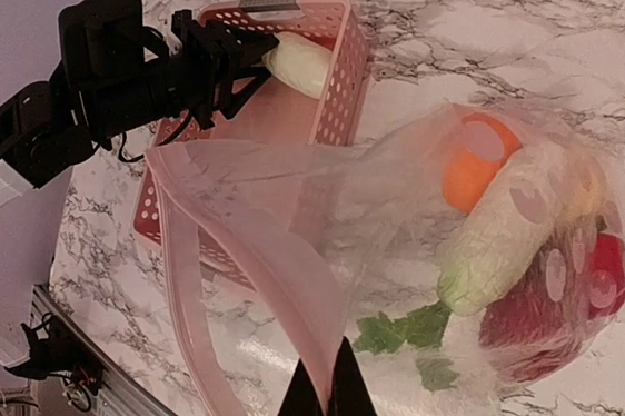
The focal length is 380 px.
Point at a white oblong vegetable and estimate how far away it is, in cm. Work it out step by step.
Location: (299, 62)
Edge pixels: (288, 84), (310, 40)
Apparent size = √((310 − 288)² + (84 − 40)²) = 49 px
Real size ≈ 5.3 cm
Distance = focal length × real size / apparent size = 380 × 5.3 / 49 = 41.1 cm
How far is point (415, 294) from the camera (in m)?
0.299
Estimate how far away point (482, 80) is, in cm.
34.9
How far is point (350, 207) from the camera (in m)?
0.340
